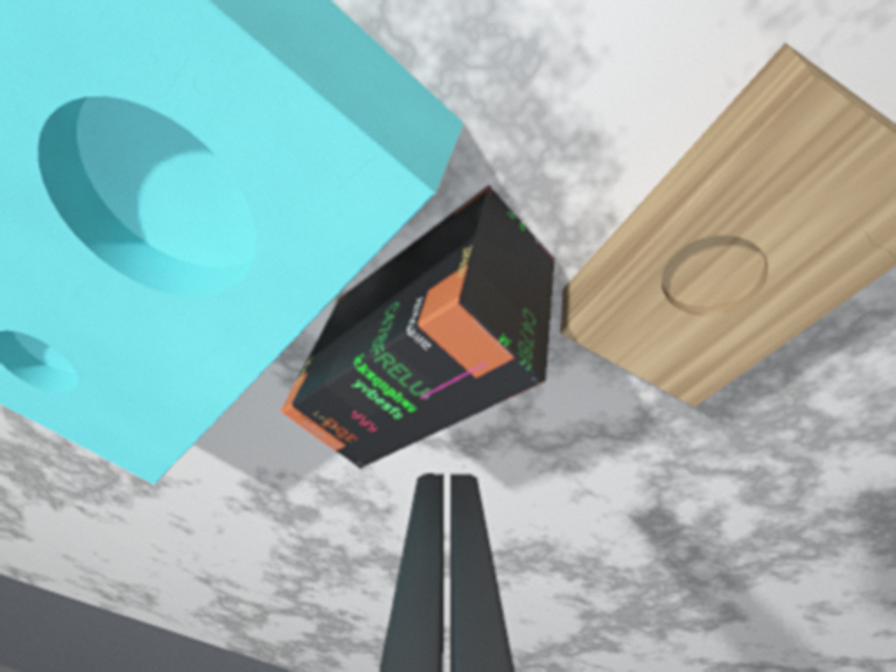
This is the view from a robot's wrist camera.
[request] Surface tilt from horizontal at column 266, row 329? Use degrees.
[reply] 0 deg
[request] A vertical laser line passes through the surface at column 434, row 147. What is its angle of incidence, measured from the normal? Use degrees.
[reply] 90 deg
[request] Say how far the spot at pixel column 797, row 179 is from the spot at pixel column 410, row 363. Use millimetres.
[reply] 93mm
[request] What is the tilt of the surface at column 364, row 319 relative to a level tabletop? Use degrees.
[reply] 90 deg
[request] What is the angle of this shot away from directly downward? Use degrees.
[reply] 43 deg
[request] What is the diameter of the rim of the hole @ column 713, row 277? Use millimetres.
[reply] 24mm
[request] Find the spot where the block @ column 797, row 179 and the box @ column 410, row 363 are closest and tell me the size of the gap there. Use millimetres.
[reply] 9mm
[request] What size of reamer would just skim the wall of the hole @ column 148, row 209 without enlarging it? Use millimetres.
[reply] 53mm
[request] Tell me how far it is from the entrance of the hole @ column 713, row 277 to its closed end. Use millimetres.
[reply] 4mm
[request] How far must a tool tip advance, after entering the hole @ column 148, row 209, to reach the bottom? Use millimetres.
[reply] 14mm
